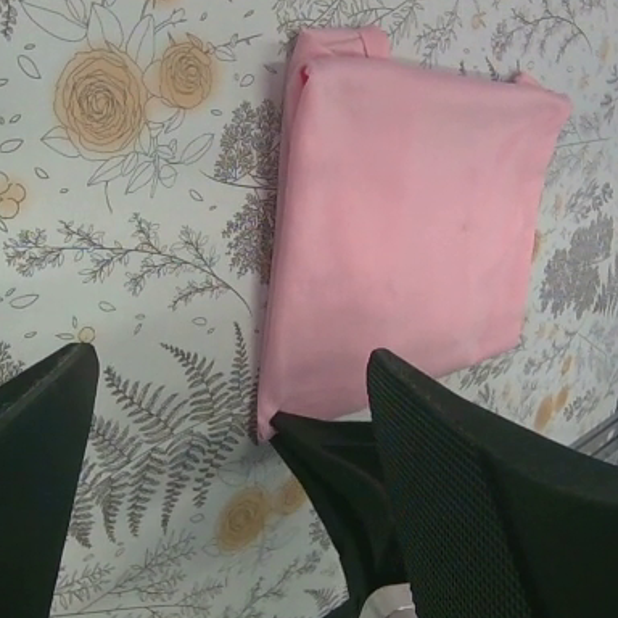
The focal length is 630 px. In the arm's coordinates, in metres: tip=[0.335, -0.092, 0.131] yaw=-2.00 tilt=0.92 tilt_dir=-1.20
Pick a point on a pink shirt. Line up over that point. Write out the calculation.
Pink shirt: at (390, 230)
Going straight down, the gripper lands at: (17, 269)
Error right in the picture ≈ 0.204 m
Error up in the picture ≈ -0.008 m, ignoring height (the point only appears above the landing spot because of the viewpoint)
Picture right, in the arm's axes = (cos(yaw), sin(yaw)) = (cos(-2.00), sin(-2.00)) = (-0.416, -0.909)
Picture up, in the arm's axes = (-sin(yaw), cos(yaw)) = (0.909, -0.416)
Move = error right × picture right + error up × picture up = 0.204 × (-0.416, -0.909) + (-0.008) × (0.909, -0.416) = (-0.092, -0.182) m
New position = tip + move = (0.335, -0.092) + (-0.092, -0.182) = (0.243, -0.274) m
Distance to move = √((-0.092)² + (-0.182)²) = 0.204 m
Lined up before the move (within 0.02 m)? 0.204 ≥ 0.02, so no
